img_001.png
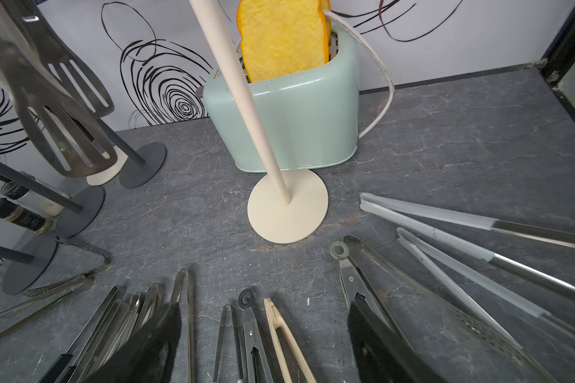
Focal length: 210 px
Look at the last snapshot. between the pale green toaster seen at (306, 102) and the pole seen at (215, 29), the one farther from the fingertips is the pale green toaster.
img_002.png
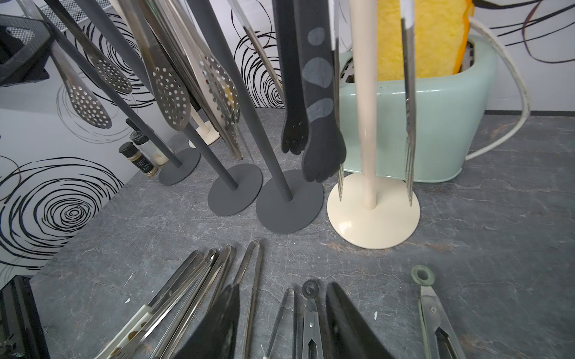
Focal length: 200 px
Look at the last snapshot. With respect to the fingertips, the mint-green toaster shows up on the right side of the frame.
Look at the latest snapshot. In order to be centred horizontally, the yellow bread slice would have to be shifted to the left.
